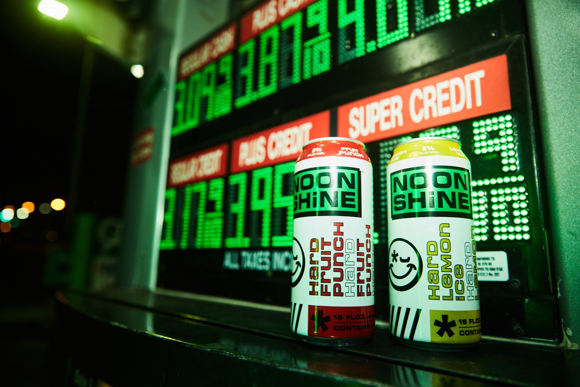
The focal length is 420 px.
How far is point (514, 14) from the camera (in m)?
0.383
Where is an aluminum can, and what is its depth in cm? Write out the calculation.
Pixel: (432, 246)
Endpoints: (425, 137), (437, 349)
Apparent size = sqrt((437 - 425)^2 + (349 - 137)^2) = 212 px
Actual size: about 15.4 cm
Distance from the camera = focal length * actual size / apparent size = 420 * 15.4 / 212 = 30.5 cm
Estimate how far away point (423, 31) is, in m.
0.443
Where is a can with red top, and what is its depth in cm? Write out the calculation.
Pixel: (332, 245)
Endpoints: (332, 137), (334, 346)
Apparent size = sqrt((334 - 332)^2 + (346 - 137)^2) = 209 px
Actual size: about 15.8 cm
Distance from the camera = focal length * actual size / apparent size = 420 * 15.8 / 209 = 31.8 cm
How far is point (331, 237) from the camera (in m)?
0.309
